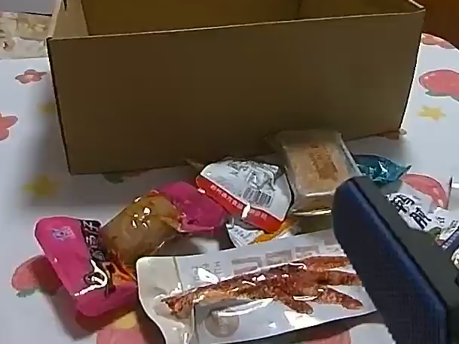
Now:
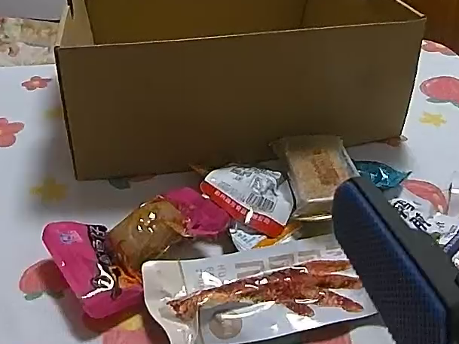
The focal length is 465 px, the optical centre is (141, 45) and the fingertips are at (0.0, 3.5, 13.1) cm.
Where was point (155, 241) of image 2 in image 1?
[149, 237]
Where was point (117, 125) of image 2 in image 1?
[111, 118]
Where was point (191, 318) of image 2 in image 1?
[187, 315]
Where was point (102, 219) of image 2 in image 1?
[96, 214]
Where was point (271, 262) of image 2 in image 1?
[269, 258]
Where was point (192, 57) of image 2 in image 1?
[187, 48]
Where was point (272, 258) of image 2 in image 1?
[269, 254]
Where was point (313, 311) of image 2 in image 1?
[311, 308]
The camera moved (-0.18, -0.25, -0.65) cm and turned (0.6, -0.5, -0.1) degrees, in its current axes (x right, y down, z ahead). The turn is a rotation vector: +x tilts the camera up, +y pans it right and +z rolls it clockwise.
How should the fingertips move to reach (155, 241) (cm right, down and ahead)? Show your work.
Same point in image 1: (149, 237)
Lens distortion: too large to triangulate
Depth: about 27.2 cm
Right of the camera: about 0.8 cm
Down from the camera: about 12.3 cm
Offset = (right, down, depth) - fingertips = (0.8, 12.3, 27.2) - (0.0, 3.5, 13.1) = (0.8, 8.8, 14.1) cm
If I closed now, would that point be between the fingertips? no
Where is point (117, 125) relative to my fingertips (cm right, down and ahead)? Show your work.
Same point in image 1: (111, 118)
Lens distortion: small
Corrected for the turn = (111, 118) rotated by (-0.6, 0.5, 0.1) degrees = (115, 123)
Shift in x = 115 - 117 = -2 px, too small to triangulate
Depth: about 35.0 cm
Right of the camera = (x - centre x) * depth / focal length = (117 - 141) * 35.0 / 465 = -1.8 cm
Down from the camera = (y - centre y) * depth / focal length = (125 - 45) * 35.0 / 465 = 6.0 cm
Offset = (right, down, depth) - fingertips = (-1.8, 6.0, 35.0) - (0.0, 3.5, 13.1) = (-1.8, 2.5, 21.9) cm
If I closed now, would that point be between the fingertips? no
